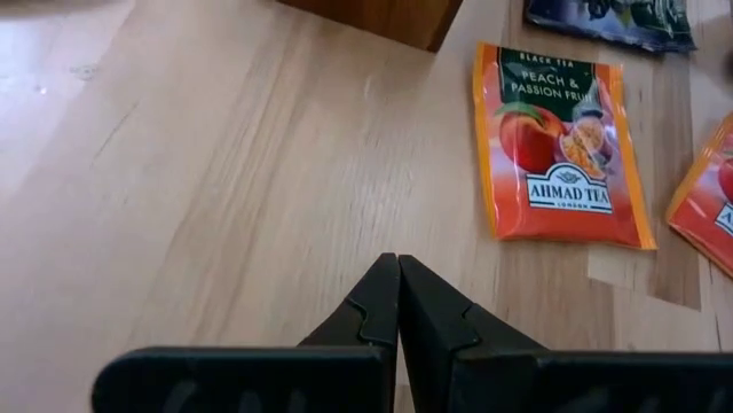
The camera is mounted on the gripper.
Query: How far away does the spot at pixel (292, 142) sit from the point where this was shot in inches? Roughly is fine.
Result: The spot at pixel (292, 142) appears at a camera distance of 5 inches.
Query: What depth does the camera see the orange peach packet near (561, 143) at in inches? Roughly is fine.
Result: The distance between the lens and the orange peach packet near (561, 143) is 5 inches.
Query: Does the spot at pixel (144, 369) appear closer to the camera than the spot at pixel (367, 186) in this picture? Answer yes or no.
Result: Yes
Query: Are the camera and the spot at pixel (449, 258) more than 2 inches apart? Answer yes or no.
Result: Yes
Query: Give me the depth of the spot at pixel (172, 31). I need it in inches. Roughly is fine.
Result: The distance between the camera and the spot at pixel (172, 31) comes out to 5 inches.
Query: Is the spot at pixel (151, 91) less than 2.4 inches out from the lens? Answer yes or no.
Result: No
